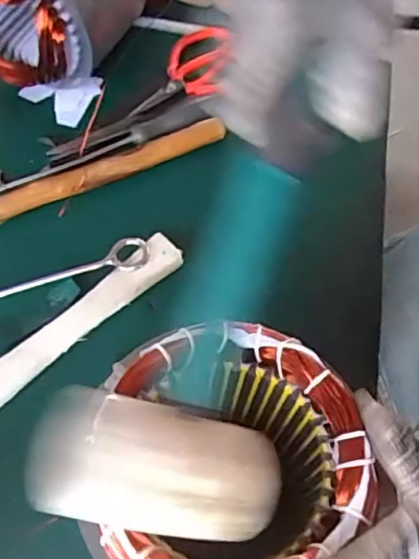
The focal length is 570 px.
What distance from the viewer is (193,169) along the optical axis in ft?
1.787

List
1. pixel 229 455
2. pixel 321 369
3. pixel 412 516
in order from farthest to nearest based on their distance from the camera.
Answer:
1. pixel 321 369
2. pixel 412 516
3. pixel 229 455

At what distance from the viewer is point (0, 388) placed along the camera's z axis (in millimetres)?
432

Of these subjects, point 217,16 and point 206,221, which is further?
point 217,16

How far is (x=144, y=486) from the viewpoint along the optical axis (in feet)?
0.656

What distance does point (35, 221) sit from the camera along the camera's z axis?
51.6cm

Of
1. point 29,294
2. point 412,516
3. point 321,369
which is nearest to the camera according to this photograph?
point 412,516

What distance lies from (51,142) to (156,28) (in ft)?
0.600

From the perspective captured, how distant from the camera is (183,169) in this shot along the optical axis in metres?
0.546

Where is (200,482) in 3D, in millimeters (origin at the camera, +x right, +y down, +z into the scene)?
(-4, 76, 209)

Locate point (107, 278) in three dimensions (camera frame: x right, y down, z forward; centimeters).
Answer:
(-8.5, -0.1, 47.1)

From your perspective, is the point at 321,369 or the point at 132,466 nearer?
the point at 132,466

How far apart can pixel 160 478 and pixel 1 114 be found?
48.0 cm

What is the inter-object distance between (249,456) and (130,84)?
48.3cm

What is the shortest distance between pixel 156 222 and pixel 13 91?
0.689ft

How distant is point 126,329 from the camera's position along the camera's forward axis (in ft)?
1.549

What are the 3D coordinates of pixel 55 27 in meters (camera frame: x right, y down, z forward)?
(-0.133, -0.216, 0.499)

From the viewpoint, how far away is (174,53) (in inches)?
23.93

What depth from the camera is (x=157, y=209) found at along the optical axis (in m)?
0.526

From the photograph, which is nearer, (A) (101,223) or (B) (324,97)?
(B) (324,97)

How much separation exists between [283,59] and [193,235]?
312mm

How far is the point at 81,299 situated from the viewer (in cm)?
46.4
